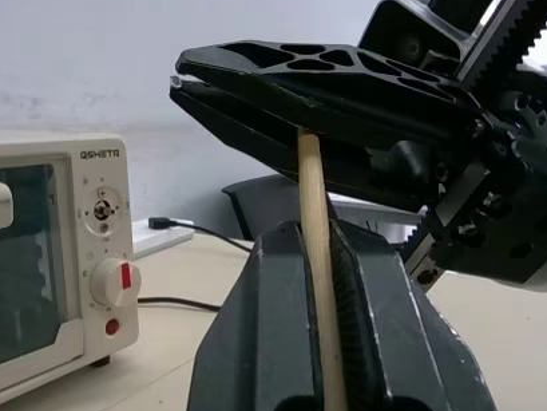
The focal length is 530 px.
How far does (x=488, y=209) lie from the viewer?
0.135 metres

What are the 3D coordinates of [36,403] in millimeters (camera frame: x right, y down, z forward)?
(-180, 151, 399)

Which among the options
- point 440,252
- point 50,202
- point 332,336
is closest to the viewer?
point 332,336

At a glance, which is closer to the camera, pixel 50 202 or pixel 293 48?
pixel 293 48

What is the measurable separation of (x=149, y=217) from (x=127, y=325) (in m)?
0.458

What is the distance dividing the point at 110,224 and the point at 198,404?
366 millimetres

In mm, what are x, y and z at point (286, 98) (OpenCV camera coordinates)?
(3, -23, 115)

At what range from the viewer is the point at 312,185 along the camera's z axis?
0.100m

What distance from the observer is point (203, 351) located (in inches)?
2.61

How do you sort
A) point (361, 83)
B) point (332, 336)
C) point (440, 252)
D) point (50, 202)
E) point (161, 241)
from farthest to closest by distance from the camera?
point (161, 241) → point (50, 202) → point (440, 252) → point (361, 83) → point (332, 336)

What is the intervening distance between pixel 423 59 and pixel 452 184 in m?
0.054

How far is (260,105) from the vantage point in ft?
0.382

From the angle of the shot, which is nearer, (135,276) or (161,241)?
(135,276)

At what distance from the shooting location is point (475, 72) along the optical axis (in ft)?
0.479

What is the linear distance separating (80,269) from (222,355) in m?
0.361

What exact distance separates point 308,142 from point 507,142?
53 mm

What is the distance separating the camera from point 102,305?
0.420 m

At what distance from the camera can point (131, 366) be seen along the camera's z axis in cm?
46.7

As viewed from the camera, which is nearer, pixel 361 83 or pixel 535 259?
pixel 361 83

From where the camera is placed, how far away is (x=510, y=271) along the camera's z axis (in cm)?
15.0

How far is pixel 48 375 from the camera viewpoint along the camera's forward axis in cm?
39.5

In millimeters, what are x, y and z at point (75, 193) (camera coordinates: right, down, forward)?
(-141, -9, 377)

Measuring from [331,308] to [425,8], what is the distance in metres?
0.138
